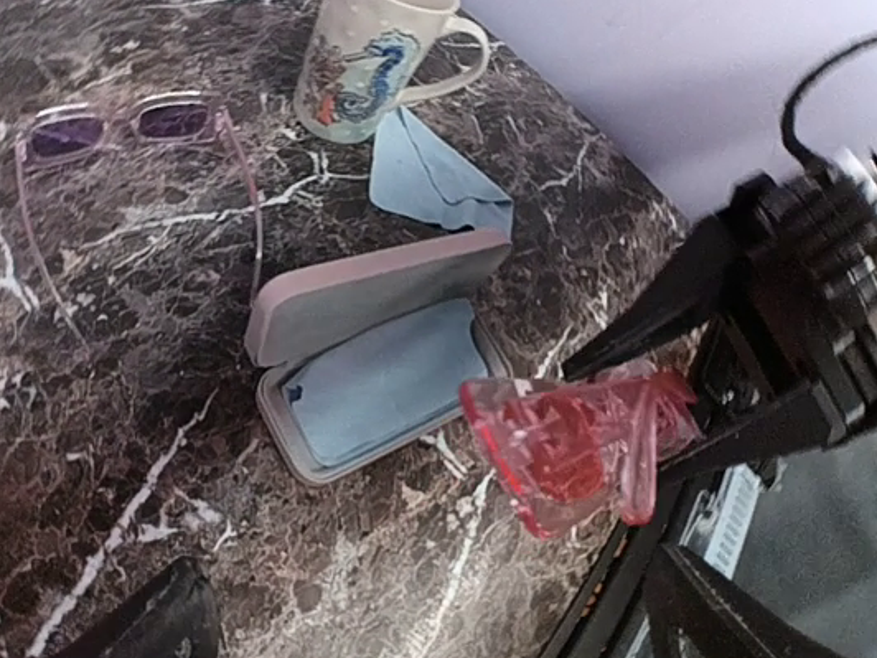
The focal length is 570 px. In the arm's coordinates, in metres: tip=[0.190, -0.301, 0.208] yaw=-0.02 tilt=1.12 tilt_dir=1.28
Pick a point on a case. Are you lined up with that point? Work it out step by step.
Case: pixel (315, 307)
Going straight down, the gripper lands at: (236, 615)
Gap right in the image ≈ 0.008 m
Gap up in the image ≈ 0.142 m
Image right, in the arm's axes = (cos(yaw), sin(yaw)) = (cos(-0.02), sin(-0.02)) = (1.000, -0.020)
Image up, in the arm's axes = (-sin(yaw), cos(yaw)) = (0.020, 1.000)
Move = gap right × image right + gap up × image up = 0.008 × (1.000, -0.020) + 0.142 × (0.020, 1.000) = (0.011, 0.142) m
New position = tip + move = (0.190, -0.301) + (0.011, 0.142) = (0.201, -0.159) m
Length of the move = √(0.011² + 0.142²) = 0.142 m
Lined up (within 0.02 m)? 0.142 ≥ 0.02, so no
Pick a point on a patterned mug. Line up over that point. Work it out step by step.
Patterned mug: pixel (389, 5)
Going straight down, the gripper lands at: (236, 615)
Gap right in the image ≈ 0.008 m
Gap up in the image ≈ 0.333 m
Image right, in the arm's axes = (cos(yaw), sin(yaw)) = (cos(-0.02), sin(-0.02)) = (1.000, -0.020)
Image up, in the arm's axes = (-sin(yaw), cos(yaw)) = (0.020, 1.000)
Move = gap right × image right + gap up × image up = 0.008 × (1.000, -0.020) + 0.333 × (0.020, 1.000) = (0.015, 0.333) m
New position = tip + move = (0.190, -0.301) + (0.015, 0.333) = (0.205, 0.032) m
Length of the move = √(0.015² + 0.333²) = 0.333 m
Lined up before moving (within 0.02 m)? 0.333 ≥ 0.02, so no
